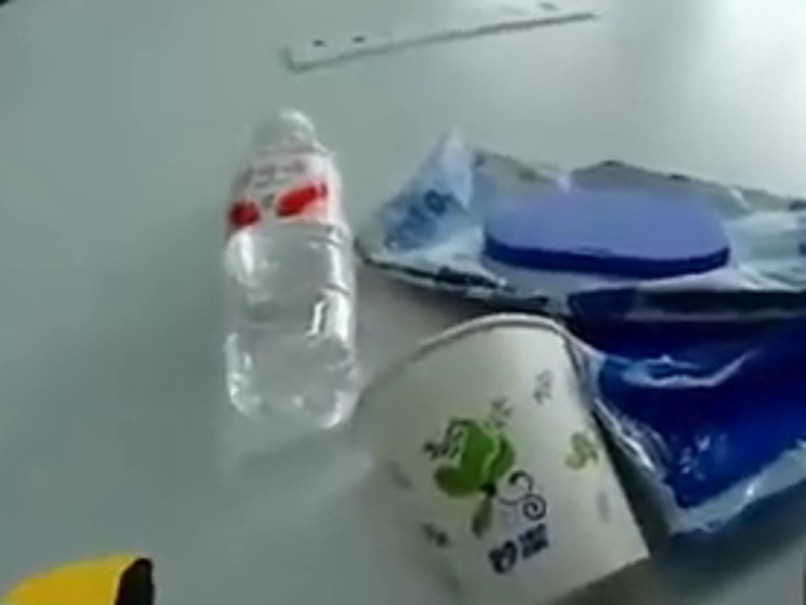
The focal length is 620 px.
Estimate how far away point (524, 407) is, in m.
0.17
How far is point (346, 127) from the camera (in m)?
0.39
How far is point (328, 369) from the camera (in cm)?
22.9
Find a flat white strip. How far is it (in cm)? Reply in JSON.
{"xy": [419, 36], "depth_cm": 49.5}
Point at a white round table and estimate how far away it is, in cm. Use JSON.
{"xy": [112, 182], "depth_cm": 33.9}
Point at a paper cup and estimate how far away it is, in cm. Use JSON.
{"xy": [492, 489], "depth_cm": 15.8}
